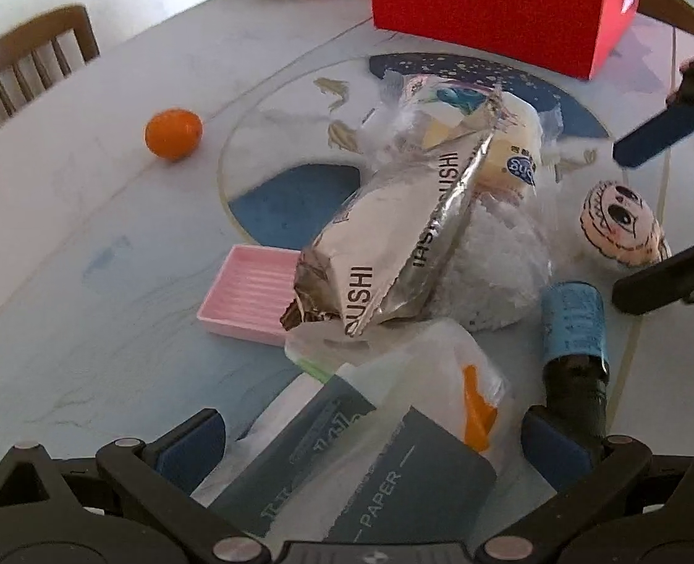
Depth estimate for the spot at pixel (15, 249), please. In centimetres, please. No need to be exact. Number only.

25

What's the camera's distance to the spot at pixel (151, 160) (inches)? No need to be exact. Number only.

11

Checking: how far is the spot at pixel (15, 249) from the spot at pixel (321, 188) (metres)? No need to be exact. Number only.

0.21

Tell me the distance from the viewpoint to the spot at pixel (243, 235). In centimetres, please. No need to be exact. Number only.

22

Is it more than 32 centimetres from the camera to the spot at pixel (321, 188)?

No

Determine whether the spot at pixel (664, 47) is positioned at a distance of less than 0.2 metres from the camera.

No

